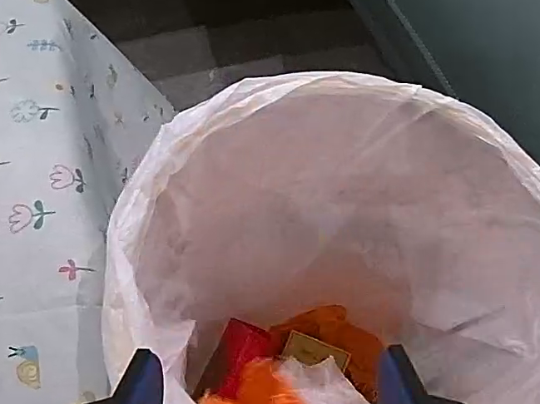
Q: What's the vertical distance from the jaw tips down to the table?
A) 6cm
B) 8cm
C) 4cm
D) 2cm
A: B
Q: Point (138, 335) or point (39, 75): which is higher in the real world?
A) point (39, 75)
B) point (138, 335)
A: B
